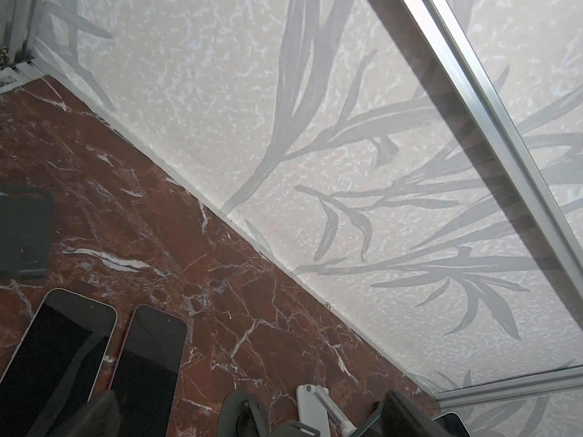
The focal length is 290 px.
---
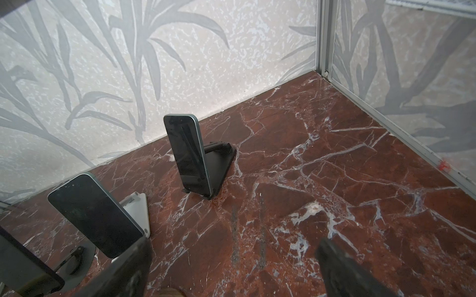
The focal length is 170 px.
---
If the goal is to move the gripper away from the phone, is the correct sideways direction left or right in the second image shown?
right
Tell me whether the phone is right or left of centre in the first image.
left
